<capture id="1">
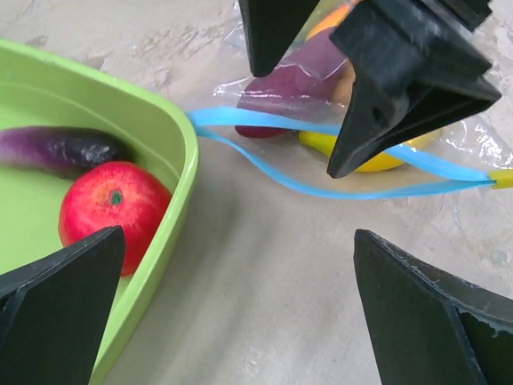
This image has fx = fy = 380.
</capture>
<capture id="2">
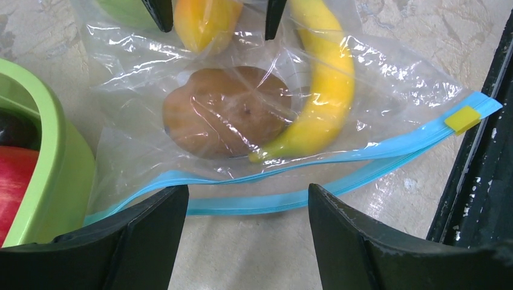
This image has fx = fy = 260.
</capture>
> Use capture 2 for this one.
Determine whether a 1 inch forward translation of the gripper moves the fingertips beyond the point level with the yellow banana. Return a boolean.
False
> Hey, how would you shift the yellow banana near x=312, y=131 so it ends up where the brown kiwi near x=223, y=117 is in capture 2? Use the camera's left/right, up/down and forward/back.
Left by 2.5 inches, up by 0.3 inches, back by 0.7 inches.
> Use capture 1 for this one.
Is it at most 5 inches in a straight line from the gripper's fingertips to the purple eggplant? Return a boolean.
False
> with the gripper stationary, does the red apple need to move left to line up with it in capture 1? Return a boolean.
False
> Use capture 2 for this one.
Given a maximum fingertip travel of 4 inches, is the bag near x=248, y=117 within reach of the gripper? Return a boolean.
True
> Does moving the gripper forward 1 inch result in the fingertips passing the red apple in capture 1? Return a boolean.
False
